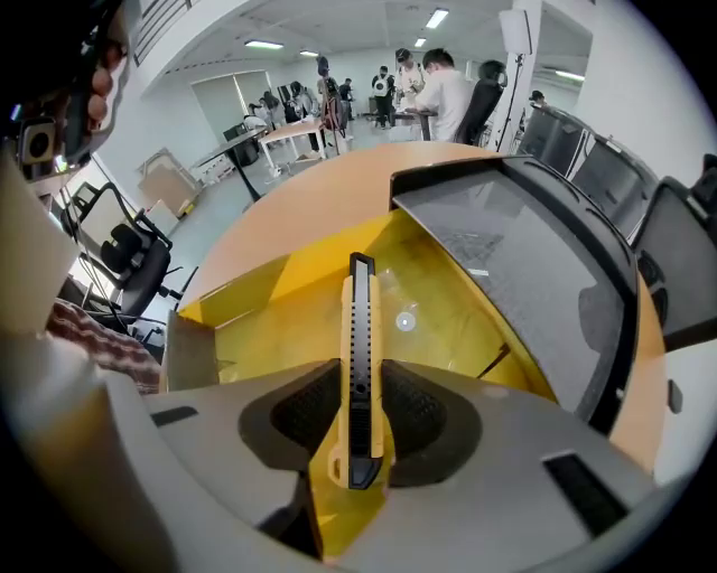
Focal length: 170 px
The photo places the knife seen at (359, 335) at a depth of 11.3cm.
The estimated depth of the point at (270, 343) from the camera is 14.7cm.
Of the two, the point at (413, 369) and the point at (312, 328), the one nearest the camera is the point at (413, 369).
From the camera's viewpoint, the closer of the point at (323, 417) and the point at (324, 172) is the point at (323, 417).
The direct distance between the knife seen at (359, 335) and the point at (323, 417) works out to 5.7cm.
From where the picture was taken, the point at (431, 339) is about 13.2cm away.
